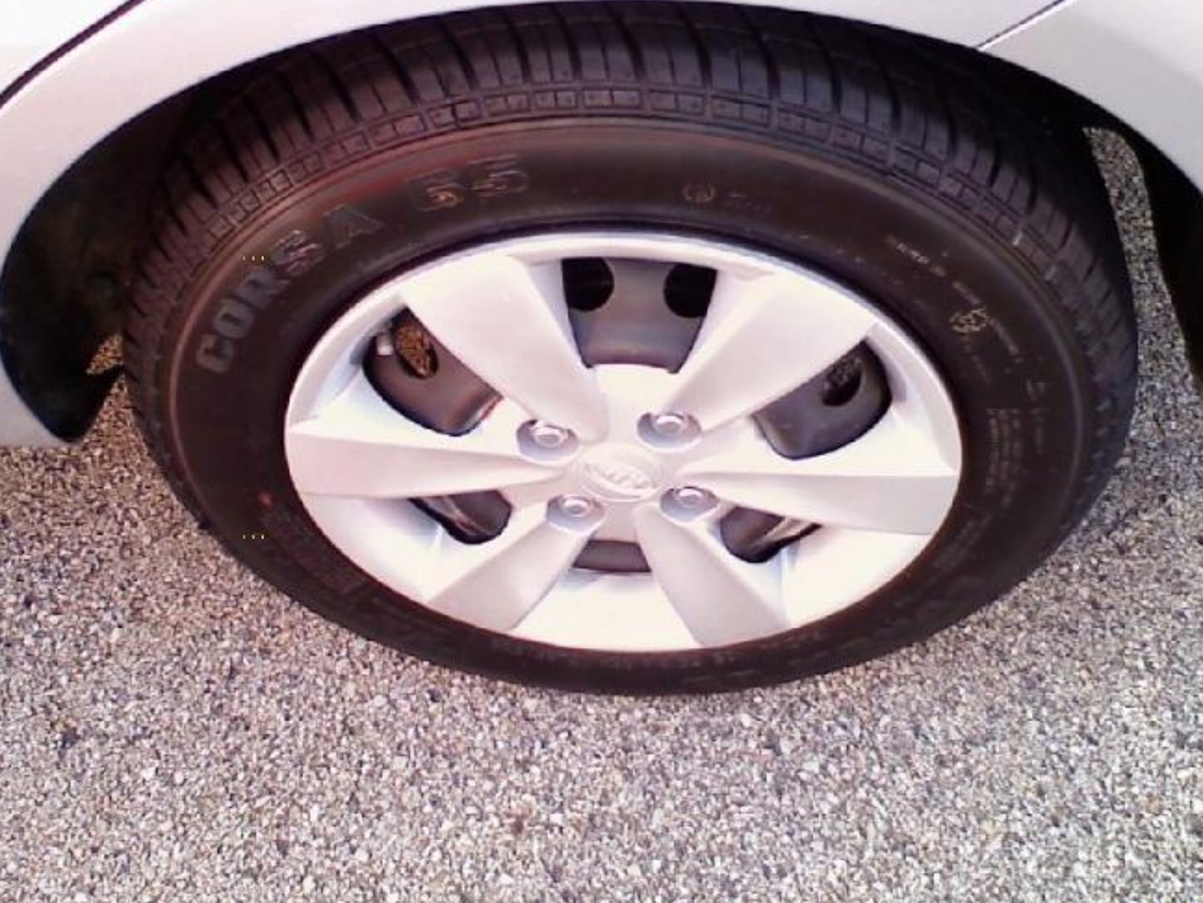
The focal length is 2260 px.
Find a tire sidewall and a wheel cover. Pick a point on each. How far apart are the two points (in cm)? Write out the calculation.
Tire sidewall: at (628, 188), depth ~ 121.2 cm
Wheel cover: at (624, 454), depth ~ 136.9 cm
Difference in the image plane ~ 14.3 cm
Depth difference = 136.9 - 121.2 = 15.7 cm
Distance = sqrt(difference in the image plane**2 + depth difference**2) = sqrt(14.3**2 + 15.7**2) = 21.2 cm
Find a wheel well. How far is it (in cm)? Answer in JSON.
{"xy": [127, 190], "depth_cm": 138.1}
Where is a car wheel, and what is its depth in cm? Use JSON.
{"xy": [632, 339], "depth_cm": 131.9}
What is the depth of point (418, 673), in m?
1.57
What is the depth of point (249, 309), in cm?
127.8
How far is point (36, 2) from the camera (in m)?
1.15
